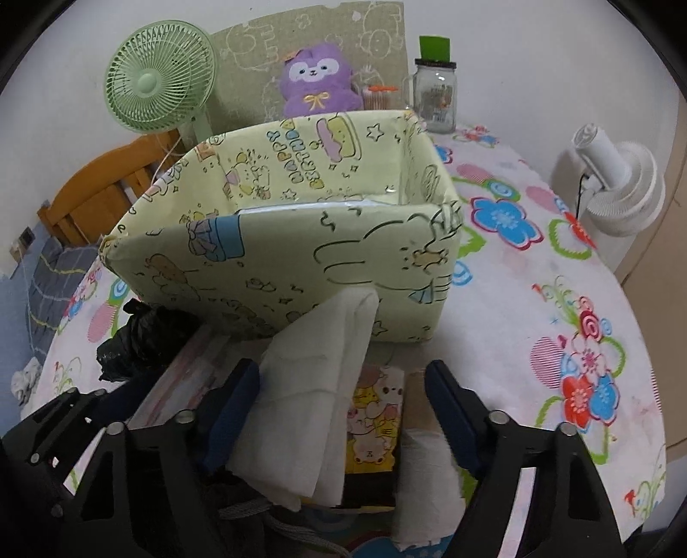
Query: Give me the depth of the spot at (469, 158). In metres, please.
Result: about 0.316 metres
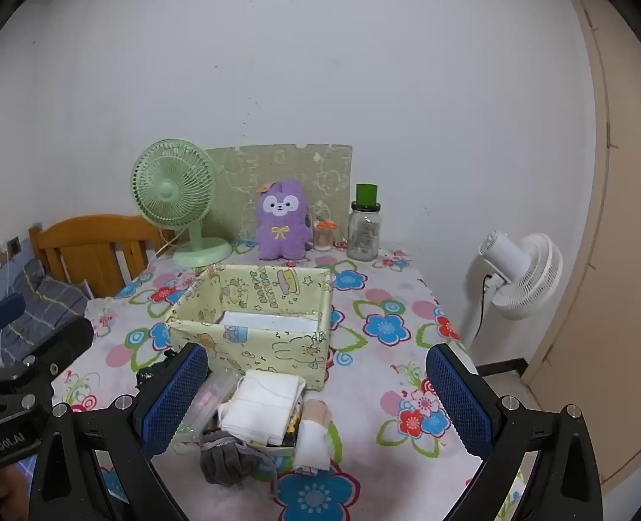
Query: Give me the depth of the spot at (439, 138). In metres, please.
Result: about 0.667 metres
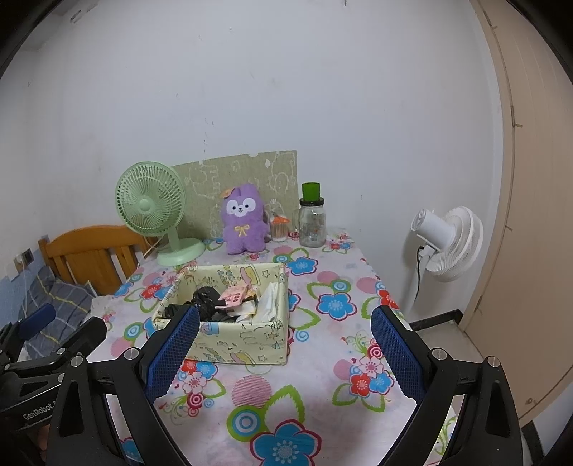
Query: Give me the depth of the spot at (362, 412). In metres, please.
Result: about 0.218 metres
